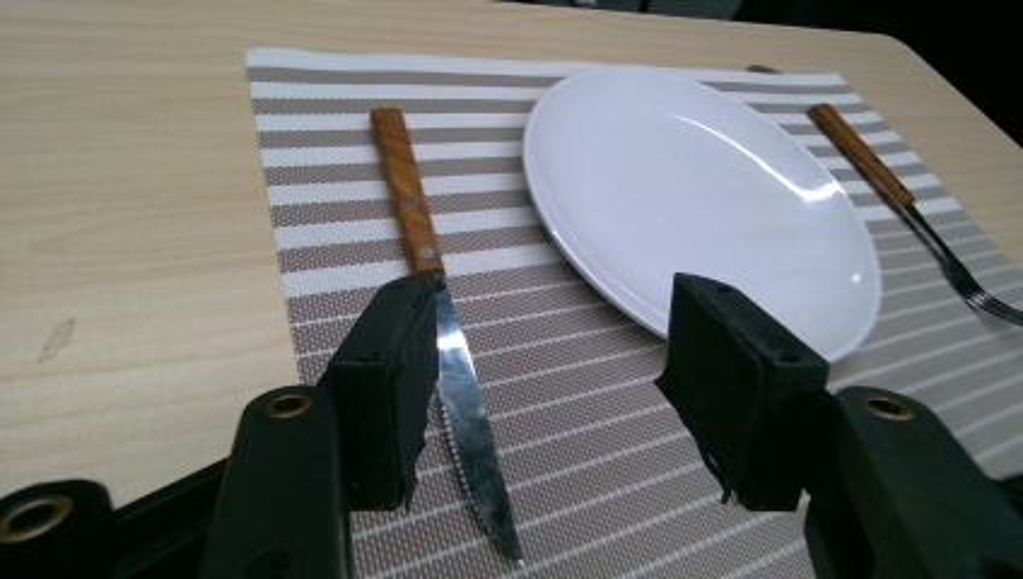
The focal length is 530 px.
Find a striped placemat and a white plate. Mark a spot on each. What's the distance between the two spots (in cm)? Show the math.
Striped placemat: at (616, 493), depth ~ 18.9 cm
White plate: at (676, 186), depth ~ 28.9 cm
Difference across the image ~ 14.1 cm
Depth difference = 28.9 - 18.9 = 10.0 cm
Total distance = sqrt(difference across the image**2 + depth difference**2) = sqrt(14.1**2 + 10.0**2) = 17.3 cm
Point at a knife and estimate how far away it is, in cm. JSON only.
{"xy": [466, 423], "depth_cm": 18.6}
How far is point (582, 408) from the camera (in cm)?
20.3
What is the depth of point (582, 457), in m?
0.192
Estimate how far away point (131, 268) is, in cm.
18.6
